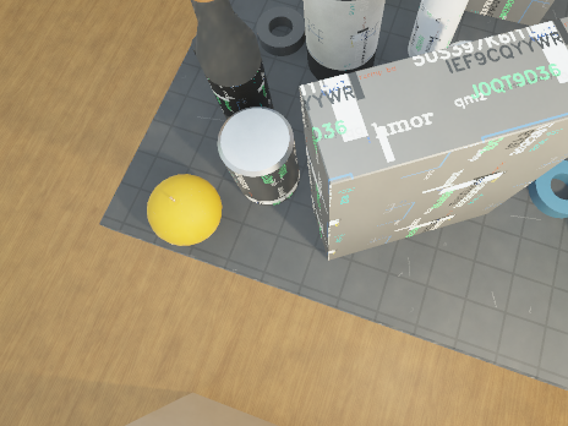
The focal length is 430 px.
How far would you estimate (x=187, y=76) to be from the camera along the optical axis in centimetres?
56.5

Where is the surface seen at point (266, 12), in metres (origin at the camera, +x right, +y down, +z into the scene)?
(-0.023, -0.264, 0.558)

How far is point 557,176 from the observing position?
478mm

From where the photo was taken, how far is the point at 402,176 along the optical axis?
24.5 cm

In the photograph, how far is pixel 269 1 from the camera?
58.4 cm

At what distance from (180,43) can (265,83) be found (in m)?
1.251

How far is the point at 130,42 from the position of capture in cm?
158.3

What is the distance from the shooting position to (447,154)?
0.747ft

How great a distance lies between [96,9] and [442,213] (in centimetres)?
168.1

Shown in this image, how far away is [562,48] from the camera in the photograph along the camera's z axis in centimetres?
23.2

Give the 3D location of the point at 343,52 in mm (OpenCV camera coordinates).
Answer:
(66, -180, 468)

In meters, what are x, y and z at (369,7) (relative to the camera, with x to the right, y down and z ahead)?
(0.084, -0.202, 0.407)

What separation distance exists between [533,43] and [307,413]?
1180 mm

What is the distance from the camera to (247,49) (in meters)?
0.394

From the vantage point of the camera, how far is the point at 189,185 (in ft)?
1.491
